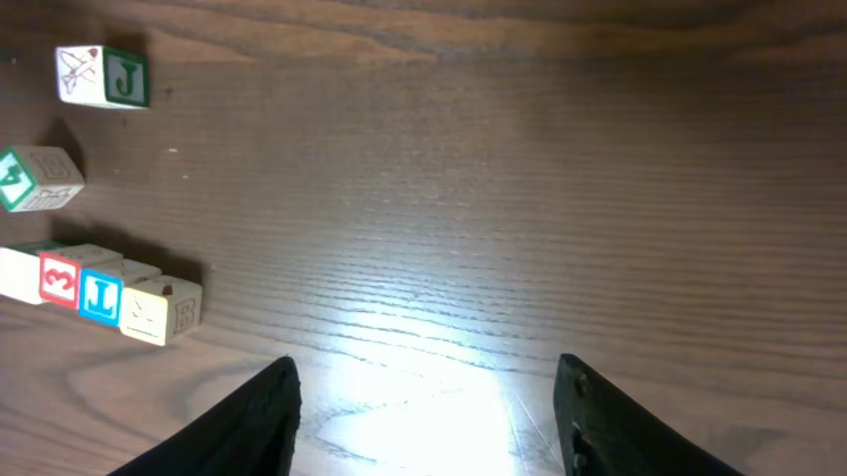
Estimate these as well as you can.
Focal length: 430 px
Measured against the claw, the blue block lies left.
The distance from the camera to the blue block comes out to 249 mm.
